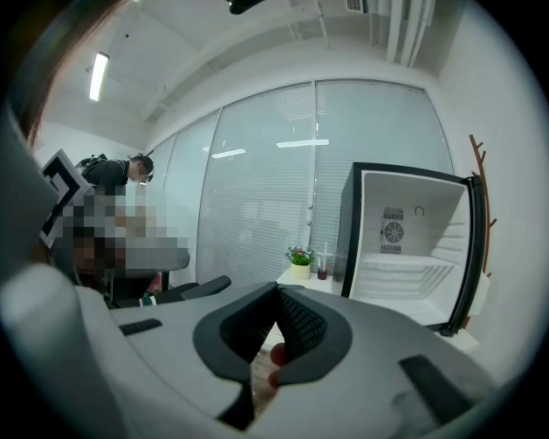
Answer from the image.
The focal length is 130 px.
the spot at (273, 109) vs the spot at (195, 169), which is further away spot at (195, 169)
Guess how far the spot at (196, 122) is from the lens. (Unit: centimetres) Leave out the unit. 147
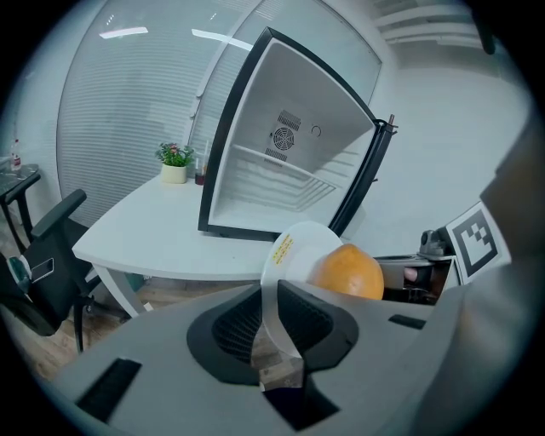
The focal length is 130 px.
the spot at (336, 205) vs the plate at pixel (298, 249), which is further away spot at (336, 205)
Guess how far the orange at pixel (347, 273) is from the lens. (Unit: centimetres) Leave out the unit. 10
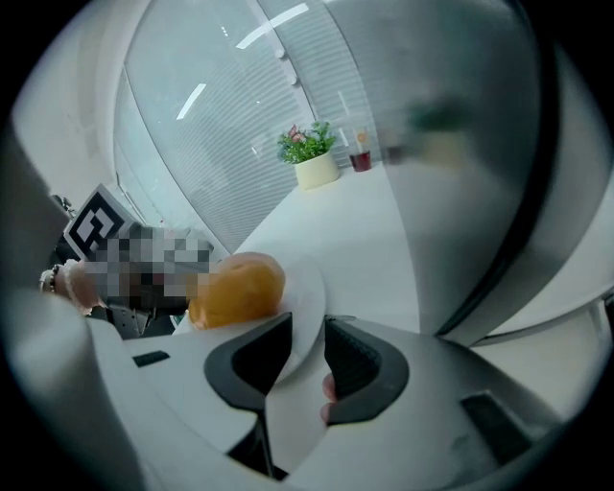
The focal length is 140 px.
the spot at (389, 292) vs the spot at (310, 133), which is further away spot at (310, 133)
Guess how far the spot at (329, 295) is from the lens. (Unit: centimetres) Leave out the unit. 13
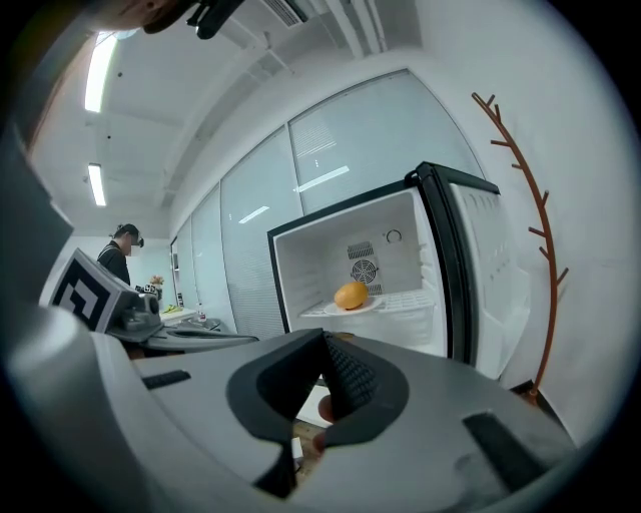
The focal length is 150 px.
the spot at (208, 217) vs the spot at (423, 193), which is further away spot at (208, 217)
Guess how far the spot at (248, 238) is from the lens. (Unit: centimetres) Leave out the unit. 125
